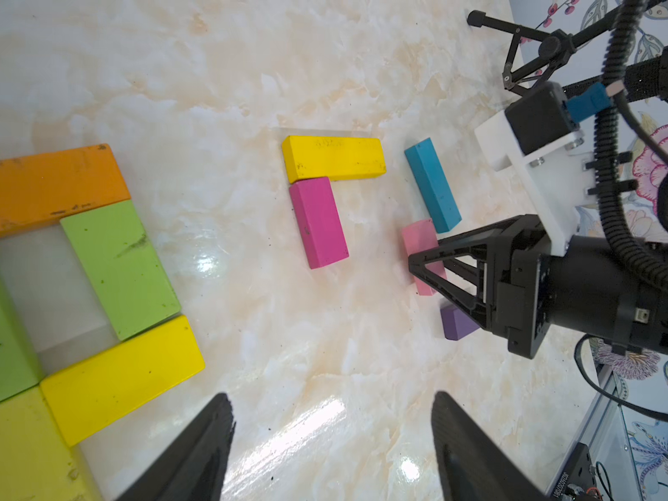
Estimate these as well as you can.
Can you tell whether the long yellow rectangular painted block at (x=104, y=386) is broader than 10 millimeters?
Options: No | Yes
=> Yes
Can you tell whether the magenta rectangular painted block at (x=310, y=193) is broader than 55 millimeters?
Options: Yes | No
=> No
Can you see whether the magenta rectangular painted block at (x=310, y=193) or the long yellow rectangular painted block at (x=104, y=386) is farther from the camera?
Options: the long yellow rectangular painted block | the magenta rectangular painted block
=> the magenta rectangular painted block
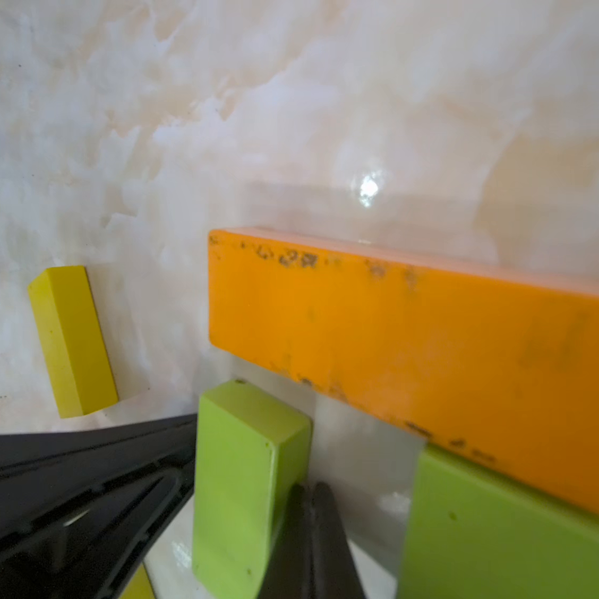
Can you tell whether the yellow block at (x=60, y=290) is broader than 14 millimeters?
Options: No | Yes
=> Yes
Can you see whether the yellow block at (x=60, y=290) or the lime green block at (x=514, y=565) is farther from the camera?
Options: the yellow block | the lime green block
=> the yellow block
